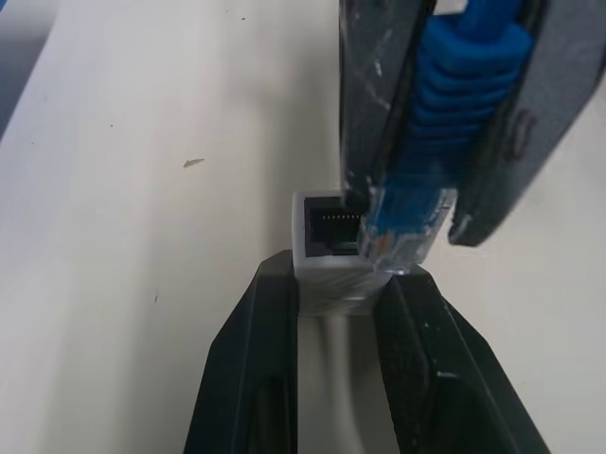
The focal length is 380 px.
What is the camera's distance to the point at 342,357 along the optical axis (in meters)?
0.089

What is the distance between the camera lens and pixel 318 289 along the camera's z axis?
0.081 metres

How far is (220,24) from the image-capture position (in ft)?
0.519

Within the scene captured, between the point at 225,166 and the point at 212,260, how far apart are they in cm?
3.5

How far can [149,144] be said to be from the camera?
0.417ft

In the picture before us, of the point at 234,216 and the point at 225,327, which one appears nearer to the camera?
the point at 225,327

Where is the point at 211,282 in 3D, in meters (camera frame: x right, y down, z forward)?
(-0.025, 0.015, 0.102)

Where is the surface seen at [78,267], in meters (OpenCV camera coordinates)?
(-0.063, 0.011, 0.104)

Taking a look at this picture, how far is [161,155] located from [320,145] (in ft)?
0.178

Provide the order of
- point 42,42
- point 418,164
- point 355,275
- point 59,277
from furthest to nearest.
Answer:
1. point 42,42
2. point 59,277
3. point 355,275
4. point 418,164

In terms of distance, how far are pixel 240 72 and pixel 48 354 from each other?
0.114 meters

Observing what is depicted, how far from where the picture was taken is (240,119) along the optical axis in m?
0.135

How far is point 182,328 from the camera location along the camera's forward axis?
0.314ft

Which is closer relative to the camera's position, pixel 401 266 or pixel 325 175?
pixel 401 266

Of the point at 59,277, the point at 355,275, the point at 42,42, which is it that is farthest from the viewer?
the point at 42,42

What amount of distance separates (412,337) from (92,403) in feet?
0.249

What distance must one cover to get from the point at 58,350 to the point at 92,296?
0.59 inches

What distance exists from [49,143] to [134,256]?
56 mm

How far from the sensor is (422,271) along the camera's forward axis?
0.077m

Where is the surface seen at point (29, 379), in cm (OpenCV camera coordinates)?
(-6.6, 3.7, 9.0)

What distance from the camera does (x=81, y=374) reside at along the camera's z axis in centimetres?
9.1

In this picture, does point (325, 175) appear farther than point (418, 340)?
Yes

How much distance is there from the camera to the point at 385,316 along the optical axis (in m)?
0.078
